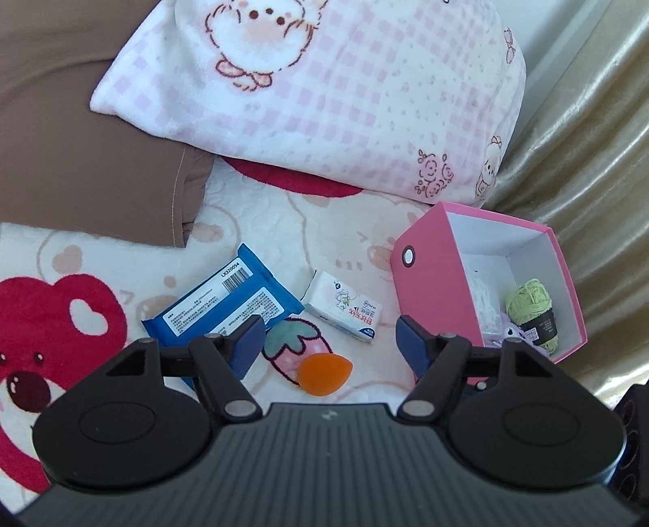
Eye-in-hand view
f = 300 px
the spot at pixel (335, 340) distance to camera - 0.30 meters
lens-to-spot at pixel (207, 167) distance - 0.29 meters
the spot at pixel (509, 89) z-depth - 0.43 meters
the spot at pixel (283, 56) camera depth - 0.22 meters
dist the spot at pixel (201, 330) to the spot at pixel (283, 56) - 0.25 meters
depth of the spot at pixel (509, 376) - 0.07 meters
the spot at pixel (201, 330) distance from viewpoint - 0.24 meters
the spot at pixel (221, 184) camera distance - 0.33 meters
